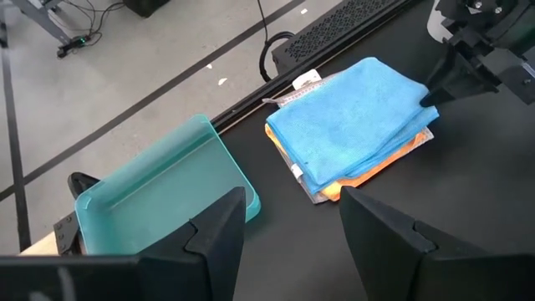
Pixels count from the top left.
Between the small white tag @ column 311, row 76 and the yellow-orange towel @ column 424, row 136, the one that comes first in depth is the yellow-orange towel.
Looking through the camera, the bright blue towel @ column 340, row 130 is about 40.3 cm away.
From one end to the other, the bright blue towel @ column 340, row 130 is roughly 22.4 cm.
